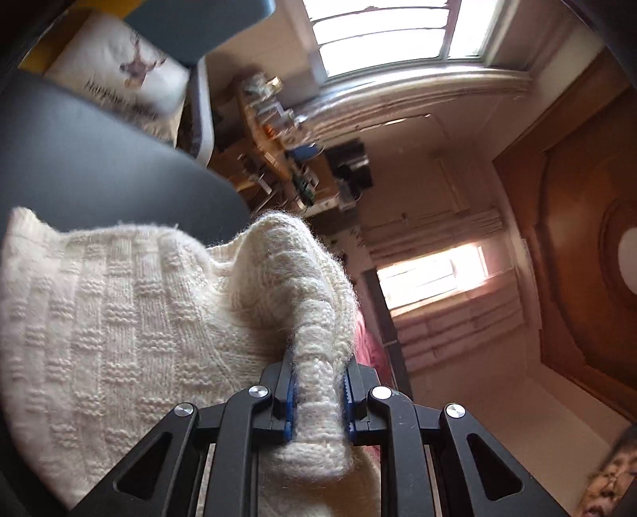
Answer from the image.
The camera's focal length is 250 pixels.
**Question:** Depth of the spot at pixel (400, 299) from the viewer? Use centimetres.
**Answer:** Somewhere near 293.6 cm.

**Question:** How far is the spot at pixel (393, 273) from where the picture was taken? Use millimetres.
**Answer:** That's 2925 mm.

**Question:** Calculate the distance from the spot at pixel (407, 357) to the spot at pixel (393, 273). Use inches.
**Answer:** Straight line: 44.8 in.

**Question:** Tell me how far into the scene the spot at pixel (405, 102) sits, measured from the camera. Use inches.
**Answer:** Roughly 50.9 in.

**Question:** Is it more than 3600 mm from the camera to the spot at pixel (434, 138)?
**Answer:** no

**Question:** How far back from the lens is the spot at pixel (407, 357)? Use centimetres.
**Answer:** About 295.8 cm from the camera.

